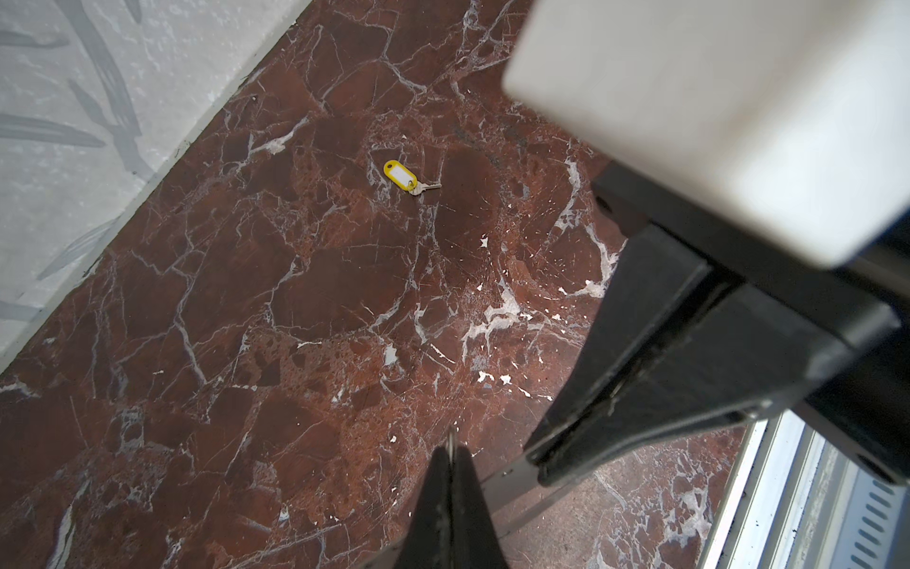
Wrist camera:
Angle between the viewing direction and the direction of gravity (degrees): 14 degrees
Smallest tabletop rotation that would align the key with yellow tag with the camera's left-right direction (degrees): 30 degrees
